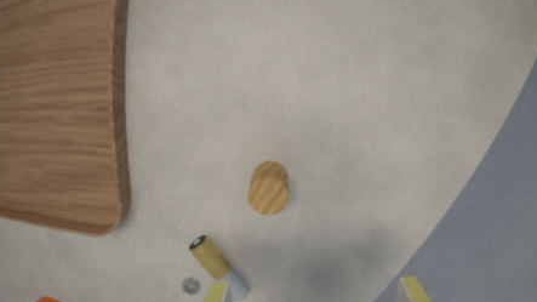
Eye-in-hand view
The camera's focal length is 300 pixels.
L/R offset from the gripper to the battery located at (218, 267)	7.3 centimeters to the left
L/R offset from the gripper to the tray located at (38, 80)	24.2 centimeters to the left
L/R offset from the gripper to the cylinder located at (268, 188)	2.6 centimeters to the left
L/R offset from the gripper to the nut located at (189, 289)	11.2 centimeters to the left
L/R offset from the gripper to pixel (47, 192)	25.9 centimeters to the left
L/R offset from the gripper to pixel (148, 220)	14.1 centimeters to the left
